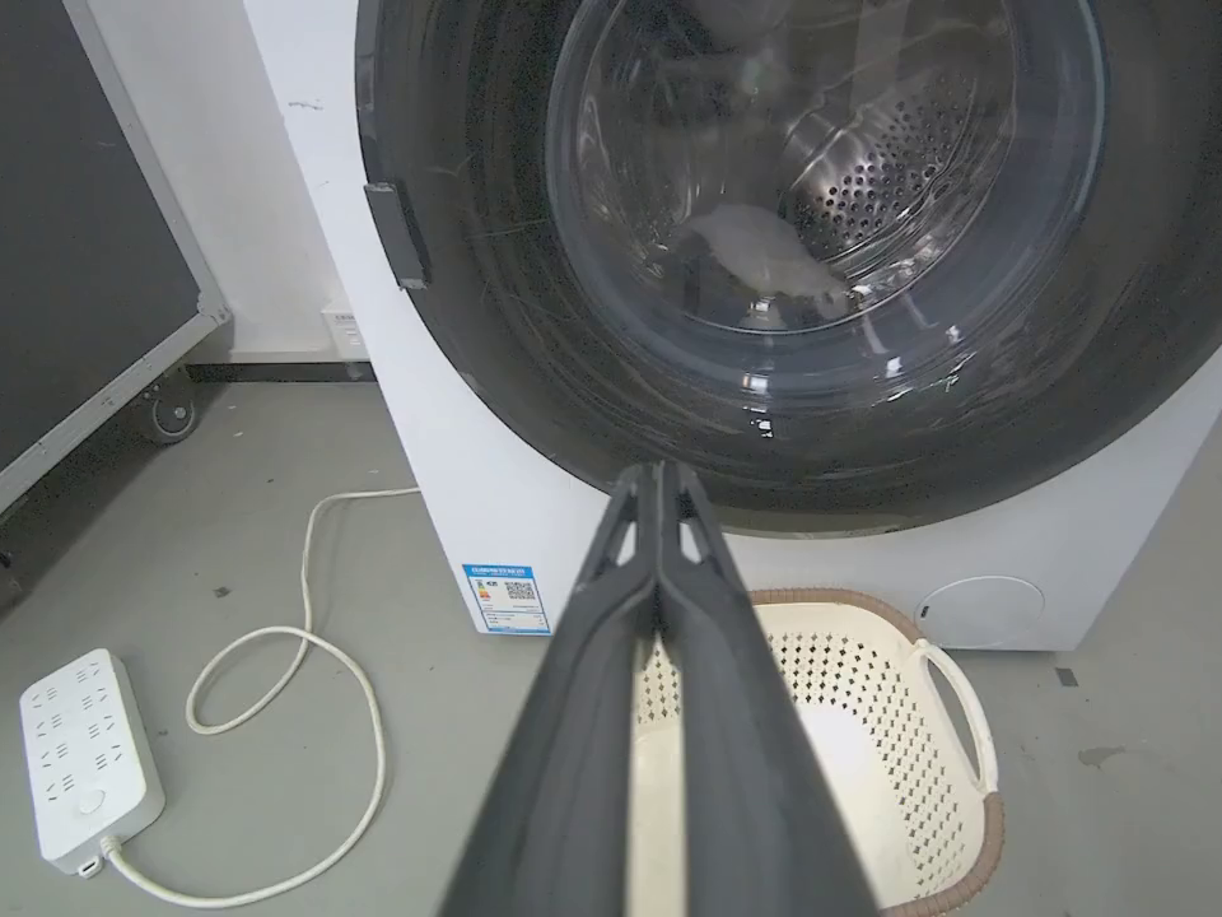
the power strip @ x=96, y=785 how wide 0.110m
Say the depth of the power strip @ x=96, y=785. 0.559m
